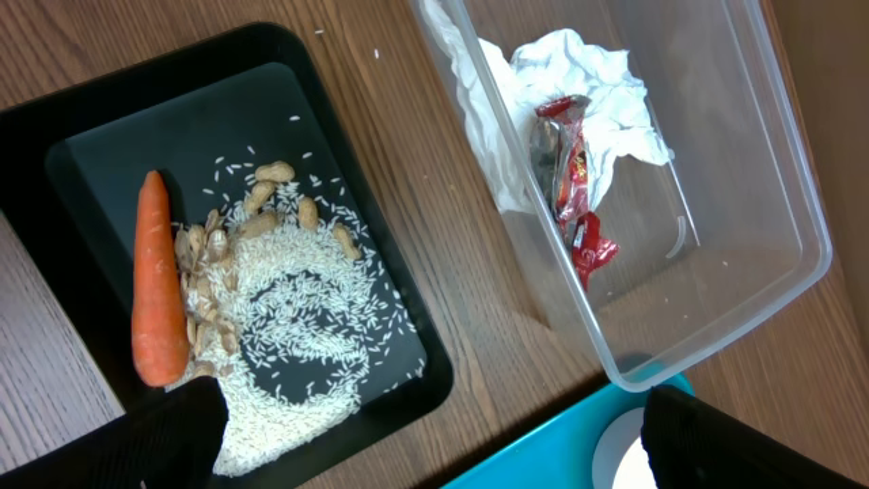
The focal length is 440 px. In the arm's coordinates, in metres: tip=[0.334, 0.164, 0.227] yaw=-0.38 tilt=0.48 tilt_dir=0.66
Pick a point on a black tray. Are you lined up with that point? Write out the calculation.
Black tray: pixel (95, 163)
Where the gripper would land: (352, 277)
Gap right in the image ≈ -0.162 m
Gap up in the image ≈ 0.075 m
Image right, in the arm's axes = (cos(yaw), sin(yaw)) = (cos(-0.38), sin(-0.38)) = (0.929, -0.371)
Image up, in the arm's axes = (-sin(yaw), cos(yaw)) = (0.371, 0.929)
Move = gap right * image right + gap up * image up = -0.162 * (0.929, -0.371) + 0.075 * (0.371, 0.929) = (-0.123, 0.130) m
Goal = tip + move = (0.334, 0.164) + (-0.123, 0.130) = (0.211, 0.294) m
Length of the move = sqrt((-0.123)^2 + 0.130^2) = 0.179 m
Lined up (within 0.02 m)? 0.179 >= 0.02, so no
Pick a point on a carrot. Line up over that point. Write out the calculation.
Carrot: pixel (158, 277)
Where the gripper would land: (352, 277)
Gap right in the image ≈ -0.121 m
Gap up in the image ≈ 0.003 m
Image right, in the arm's axes = (cos(yaw), sin(yaw)) = (cos(-0.38), sin(-0.38)) = (0.929, -0.371)
Image up, in the arm's axes = (-sin(yaw), cos(yaw)) = (0.371, 0.929)
Move = gap right * image right + gap up * image up = -0.121 * (0.929, -0.371) + 0.003 * (0.371, 0.929) = (-0.111, 0.048) m
Goal = tip + move = (0.334, 0.164) + (-0.111, 0.048) = (0.223, 0.212) m
Length of the move = sqrt((-0.111)^2 + 0.048^2) = 0.121 m
Lined up before the move (within 0.02 m)? 0.121 >= 0.02, so no
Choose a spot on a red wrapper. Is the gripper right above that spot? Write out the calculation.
Red wrapper: pixel (577, 178)
Where the gripper would land: (352, 277)
Gap right in the image ≈ 0.149 m
Gap up in the image ≈ 0.072 m
Image right, in the arm's axes = (cos(yaw), sin(yaw)) = (cos(-0.38), sin(-0.38)) = (0.929, -0.371)
Image up, in the arm's axes = (-sin(yaw), cos(yaw)) = (0.371, 0.929)
Move = gap right * image right + gap up * image up = 0.149 * (0.929, -0.371) + 0.072 * (0.371, 0.929) = (0.165, 0.012) m
Goal = tip + move = (0.334, 0.164) + (0.165, 0.012) = (0.499, 0.176) m
Length of the move = sqrt(0.165^2 + 0.012^2) = 0.165 m
Lined up (within 0.02 m)? 0.165 >= 0.02, so no
